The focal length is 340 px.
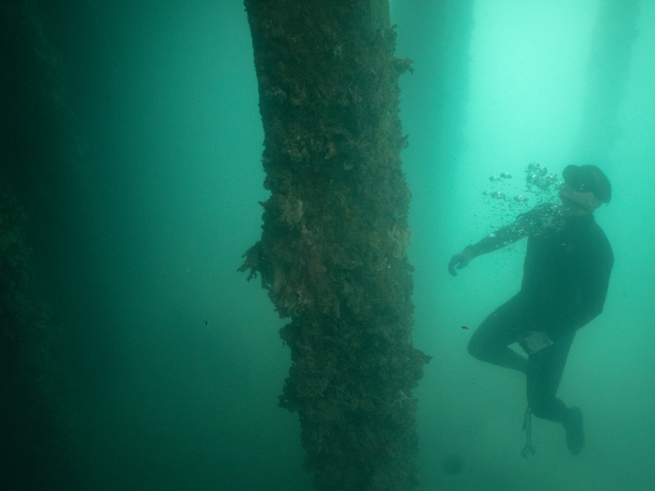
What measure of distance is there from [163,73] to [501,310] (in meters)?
17.1

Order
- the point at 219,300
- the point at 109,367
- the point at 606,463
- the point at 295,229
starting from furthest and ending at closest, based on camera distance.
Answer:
the point at 219,300, the point at 606,463, the point at 109,367, the point at 295,229

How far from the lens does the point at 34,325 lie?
14.3ft

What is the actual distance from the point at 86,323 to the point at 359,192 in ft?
21.2

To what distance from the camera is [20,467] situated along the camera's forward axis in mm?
4037

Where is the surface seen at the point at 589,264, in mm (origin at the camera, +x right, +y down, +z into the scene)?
(3051, 218, 4092)

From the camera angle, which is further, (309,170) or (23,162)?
(23,162)

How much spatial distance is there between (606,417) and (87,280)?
19799mm

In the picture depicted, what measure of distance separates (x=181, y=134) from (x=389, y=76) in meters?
18.1

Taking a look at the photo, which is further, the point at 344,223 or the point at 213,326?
the point at 213,326

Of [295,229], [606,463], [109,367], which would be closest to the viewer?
[295,229]

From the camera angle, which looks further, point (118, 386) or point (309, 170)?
point (118, 386)

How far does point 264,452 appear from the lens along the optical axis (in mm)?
8419

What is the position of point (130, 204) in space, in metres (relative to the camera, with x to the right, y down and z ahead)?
(-6.49, -1.34, 10.87)

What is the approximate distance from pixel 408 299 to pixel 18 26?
6985 millimetres

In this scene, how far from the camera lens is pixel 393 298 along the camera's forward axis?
2.74 metres

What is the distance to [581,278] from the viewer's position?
416cm

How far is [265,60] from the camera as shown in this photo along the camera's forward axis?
2198 millimetres

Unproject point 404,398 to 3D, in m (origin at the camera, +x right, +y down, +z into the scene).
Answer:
(0.65, 1.29, 2.90)

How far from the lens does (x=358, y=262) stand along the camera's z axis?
255 cm

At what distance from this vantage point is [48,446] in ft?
15.1

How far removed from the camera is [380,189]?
2532 millimetres

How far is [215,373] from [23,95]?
8.52 m
